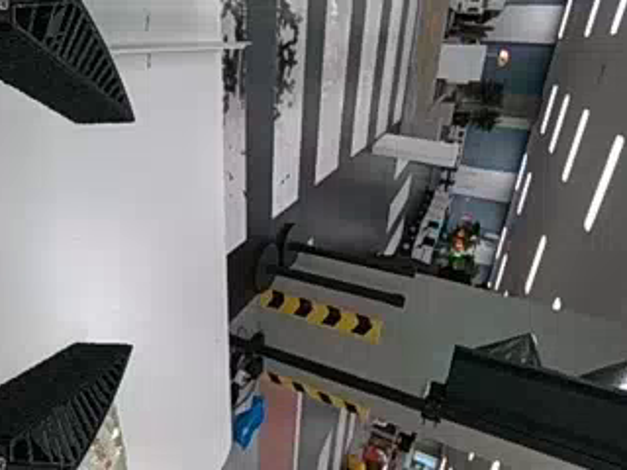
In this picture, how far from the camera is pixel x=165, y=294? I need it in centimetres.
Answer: 54.9
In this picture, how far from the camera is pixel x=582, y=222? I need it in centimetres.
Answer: 612.0
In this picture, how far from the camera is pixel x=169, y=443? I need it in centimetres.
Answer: 63.7
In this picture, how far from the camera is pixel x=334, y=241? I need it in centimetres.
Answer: 420.8
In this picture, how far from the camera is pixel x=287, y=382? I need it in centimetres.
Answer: 294.1
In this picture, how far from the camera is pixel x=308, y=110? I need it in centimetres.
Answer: 286.1
